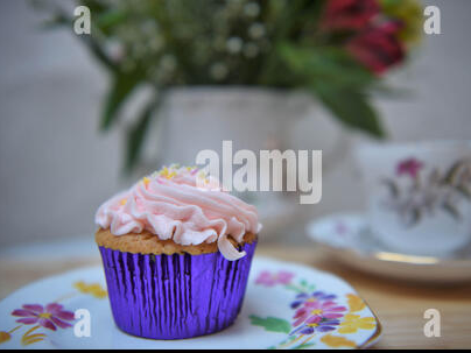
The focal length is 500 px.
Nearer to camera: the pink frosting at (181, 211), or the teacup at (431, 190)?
The pink frosting.
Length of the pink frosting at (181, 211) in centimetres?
6.9 centimeters.
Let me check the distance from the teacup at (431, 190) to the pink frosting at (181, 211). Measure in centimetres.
14.8 centimeters.
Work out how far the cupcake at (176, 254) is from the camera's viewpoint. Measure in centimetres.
21.7 centimeters.
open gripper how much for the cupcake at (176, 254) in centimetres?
6.8 centimeters.
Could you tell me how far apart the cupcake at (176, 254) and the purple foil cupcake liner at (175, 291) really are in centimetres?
1.8 centimeters.
